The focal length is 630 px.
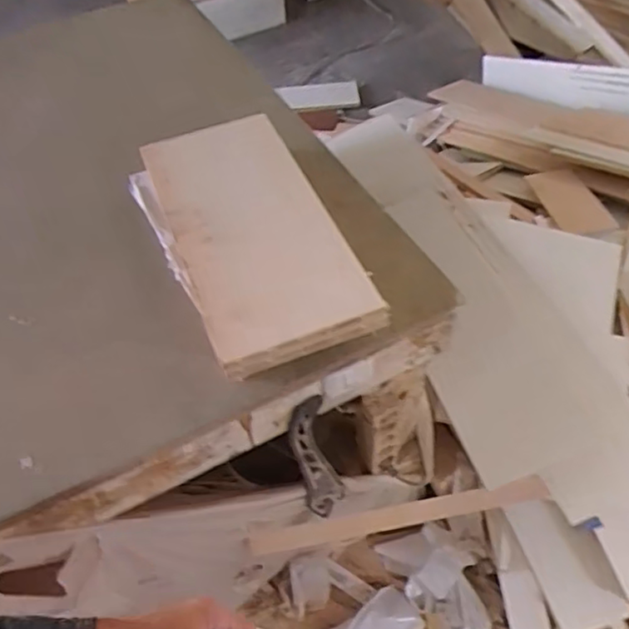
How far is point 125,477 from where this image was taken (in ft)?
2.67

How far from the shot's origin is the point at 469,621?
128.1 centimetres

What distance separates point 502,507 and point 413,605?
32.1cm

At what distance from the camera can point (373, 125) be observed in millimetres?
2014

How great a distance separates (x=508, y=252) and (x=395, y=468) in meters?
0.59

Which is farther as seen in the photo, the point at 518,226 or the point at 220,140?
the point at 518,226

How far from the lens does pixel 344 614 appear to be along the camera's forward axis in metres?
1.32

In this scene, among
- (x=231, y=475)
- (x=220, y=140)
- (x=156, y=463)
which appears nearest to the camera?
(x=156, y=463)

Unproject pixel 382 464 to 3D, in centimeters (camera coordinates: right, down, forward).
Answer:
(12.4, 27.5, 115.8)

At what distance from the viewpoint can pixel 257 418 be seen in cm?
87.0

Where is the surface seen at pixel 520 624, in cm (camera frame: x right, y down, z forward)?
(40.6, 61.0, 124.3)

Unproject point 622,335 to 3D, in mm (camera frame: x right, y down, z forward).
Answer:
(646, 44, 1323)

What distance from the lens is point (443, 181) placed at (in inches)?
68.86

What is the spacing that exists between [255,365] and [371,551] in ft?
2.55

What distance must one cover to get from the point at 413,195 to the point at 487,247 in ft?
0.69

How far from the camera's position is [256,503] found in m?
1.03

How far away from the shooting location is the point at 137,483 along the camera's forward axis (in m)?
0.84

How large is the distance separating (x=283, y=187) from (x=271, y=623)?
913 mm

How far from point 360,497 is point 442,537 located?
238 millimetres

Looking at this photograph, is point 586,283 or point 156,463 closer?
point 156,463

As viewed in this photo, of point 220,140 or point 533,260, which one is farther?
point 533,260

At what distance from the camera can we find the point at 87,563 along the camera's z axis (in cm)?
88.0

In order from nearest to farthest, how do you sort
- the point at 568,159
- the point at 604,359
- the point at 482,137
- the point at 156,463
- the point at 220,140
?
the point at 156,463 < the point at 220,140 < the point at 604,359 < the point at 568,159 < the point at 482,137
